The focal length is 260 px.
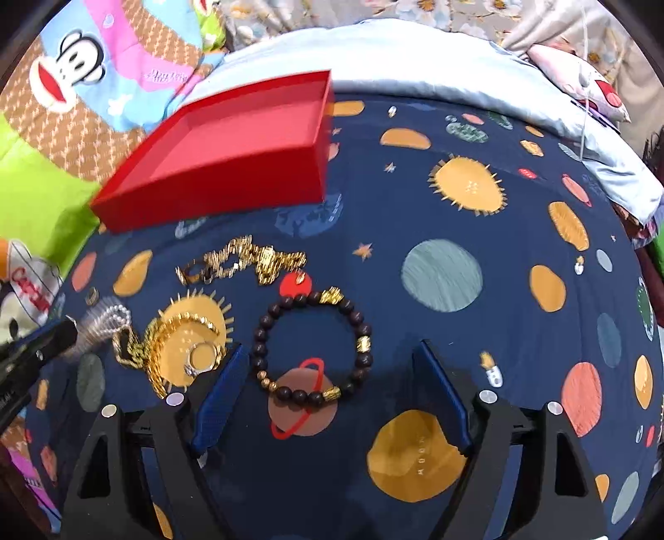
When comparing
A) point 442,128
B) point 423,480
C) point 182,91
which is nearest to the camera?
point 423,480

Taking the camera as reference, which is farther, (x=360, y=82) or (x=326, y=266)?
(x=360, y=82)

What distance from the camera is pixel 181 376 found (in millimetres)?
125

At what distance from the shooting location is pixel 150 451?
0.323 ft

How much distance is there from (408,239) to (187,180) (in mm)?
160

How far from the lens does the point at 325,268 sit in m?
0.153

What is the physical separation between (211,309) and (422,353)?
123 mm

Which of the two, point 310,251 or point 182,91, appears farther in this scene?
point 182,91

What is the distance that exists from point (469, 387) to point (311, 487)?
85 mm

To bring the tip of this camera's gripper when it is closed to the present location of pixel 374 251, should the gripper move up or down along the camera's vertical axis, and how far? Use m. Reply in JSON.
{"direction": "up", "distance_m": 0.054}

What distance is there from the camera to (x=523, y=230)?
0.506 feet

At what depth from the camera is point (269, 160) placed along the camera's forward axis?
0.146 metres

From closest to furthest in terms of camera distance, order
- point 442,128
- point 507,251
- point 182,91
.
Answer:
point 507,251 < point 442,128 < point 182,91

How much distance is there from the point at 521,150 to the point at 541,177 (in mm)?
54

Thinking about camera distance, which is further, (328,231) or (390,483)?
(328,231)

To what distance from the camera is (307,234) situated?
0.166 m

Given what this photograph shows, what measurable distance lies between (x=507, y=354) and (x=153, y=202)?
0.273 metres

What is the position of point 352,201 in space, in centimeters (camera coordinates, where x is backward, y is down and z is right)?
(-17.8, -5.6, 1.4)

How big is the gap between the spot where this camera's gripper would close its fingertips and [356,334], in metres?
0.014

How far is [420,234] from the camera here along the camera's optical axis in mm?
159

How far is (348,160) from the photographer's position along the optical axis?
0.684 feet

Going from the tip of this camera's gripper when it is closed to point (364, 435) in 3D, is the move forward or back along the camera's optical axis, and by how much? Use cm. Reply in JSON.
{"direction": "back", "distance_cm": 2.5}

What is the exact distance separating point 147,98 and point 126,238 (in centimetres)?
36.3

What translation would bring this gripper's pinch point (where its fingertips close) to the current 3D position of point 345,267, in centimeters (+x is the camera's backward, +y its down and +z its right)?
(-2.3, -4.4, 0.6)

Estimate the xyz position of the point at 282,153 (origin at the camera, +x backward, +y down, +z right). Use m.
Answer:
(-0.143, -0.077, -0.031)

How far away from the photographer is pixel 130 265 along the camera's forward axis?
17.5 cm

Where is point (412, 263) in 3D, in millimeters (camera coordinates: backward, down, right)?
(-149, -10, 47)
